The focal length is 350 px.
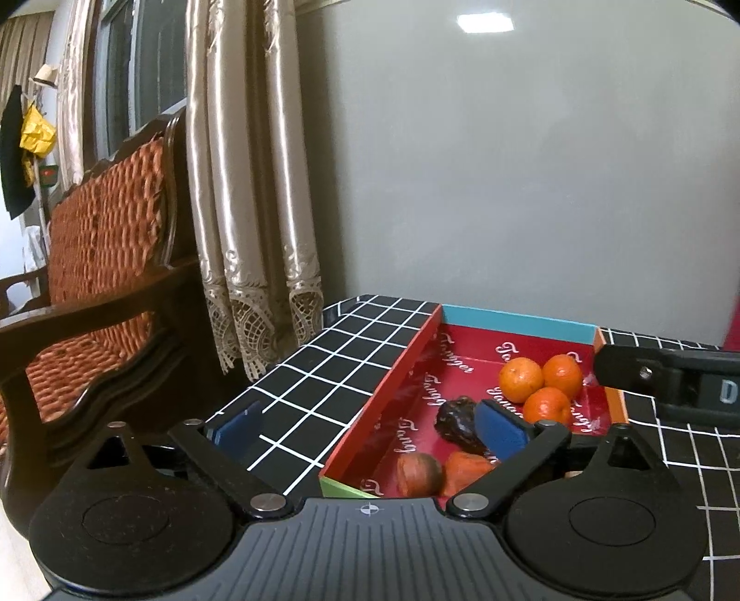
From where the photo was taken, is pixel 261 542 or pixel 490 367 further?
pixel 490 367

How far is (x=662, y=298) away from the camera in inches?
14.23

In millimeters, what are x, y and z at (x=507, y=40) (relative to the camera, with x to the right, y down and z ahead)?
(196, -392, 334)

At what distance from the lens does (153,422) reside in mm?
553

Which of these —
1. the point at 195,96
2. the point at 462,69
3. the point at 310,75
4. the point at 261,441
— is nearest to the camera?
the point at 261,441

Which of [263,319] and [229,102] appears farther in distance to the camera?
[263,319]

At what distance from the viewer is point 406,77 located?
42.9cm

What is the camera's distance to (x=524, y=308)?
1.586ft

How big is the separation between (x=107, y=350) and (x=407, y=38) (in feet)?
3.402

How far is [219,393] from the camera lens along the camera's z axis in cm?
67.2

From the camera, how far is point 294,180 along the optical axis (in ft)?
1.649

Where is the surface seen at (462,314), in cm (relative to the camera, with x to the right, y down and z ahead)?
(9.6, -0.6, 34.4)

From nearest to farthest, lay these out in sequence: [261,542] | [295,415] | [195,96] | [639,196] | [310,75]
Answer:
[261,542] < [295,415] < [639,196] < [195,96] < [310,75]

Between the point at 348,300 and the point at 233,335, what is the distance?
0.696 ft

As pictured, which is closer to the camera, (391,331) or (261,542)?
(261,542)

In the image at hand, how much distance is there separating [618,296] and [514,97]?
317mm

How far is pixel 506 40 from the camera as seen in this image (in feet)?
1.101

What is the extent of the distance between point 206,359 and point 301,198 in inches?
14.78

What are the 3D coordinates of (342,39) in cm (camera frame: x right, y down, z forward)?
(-4.3, -47.7, 44.0)

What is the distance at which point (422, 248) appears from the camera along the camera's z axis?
0.533 metres

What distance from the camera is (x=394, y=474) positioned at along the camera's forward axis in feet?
0.736

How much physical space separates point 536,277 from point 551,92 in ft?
0.890

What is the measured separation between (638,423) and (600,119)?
37.8cm
